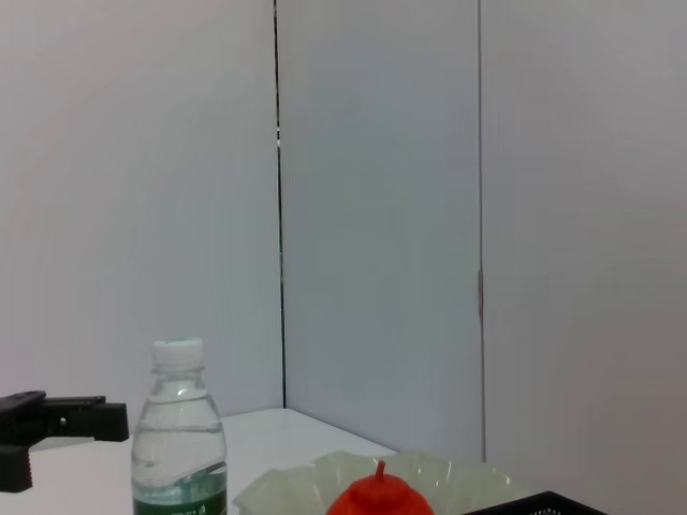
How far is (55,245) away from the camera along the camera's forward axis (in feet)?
2.557

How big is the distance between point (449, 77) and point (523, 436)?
35.0 cm

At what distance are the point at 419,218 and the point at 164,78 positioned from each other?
0.394m

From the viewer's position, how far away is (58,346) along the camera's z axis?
2.584ft

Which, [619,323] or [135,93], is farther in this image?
[135,93]

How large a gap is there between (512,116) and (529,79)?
1.35 inches

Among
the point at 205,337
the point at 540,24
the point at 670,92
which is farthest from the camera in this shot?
the point at 205,337

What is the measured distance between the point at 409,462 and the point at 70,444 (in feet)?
1.507

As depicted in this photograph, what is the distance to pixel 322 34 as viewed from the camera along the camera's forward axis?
83.4 cm

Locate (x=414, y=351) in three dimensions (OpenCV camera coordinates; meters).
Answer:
(0.070, 0.101, 0.711)

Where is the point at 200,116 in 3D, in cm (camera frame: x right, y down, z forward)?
(-20.1, -19.1, 87.0)

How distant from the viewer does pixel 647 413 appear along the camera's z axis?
0.494 meters

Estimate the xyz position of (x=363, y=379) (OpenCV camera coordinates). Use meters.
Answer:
(0.015, 0.146, 0.792)

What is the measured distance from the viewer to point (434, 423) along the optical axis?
0.690 meters

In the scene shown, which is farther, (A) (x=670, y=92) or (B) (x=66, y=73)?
(B) (x=66, y=73)

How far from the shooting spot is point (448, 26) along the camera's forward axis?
2.124ft

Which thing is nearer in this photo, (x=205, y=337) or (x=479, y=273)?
(x=479, y=273)

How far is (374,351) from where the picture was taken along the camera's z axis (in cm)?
77.3

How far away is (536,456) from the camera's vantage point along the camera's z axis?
1.909ft

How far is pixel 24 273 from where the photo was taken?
76.2 centimetres

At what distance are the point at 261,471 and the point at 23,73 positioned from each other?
1.719ft

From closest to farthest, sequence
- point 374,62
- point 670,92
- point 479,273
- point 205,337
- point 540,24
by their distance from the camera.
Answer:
point 670,92, point 540,24, point 479,273, point 374,62, point 205,337

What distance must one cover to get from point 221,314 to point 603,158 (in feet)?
1.839
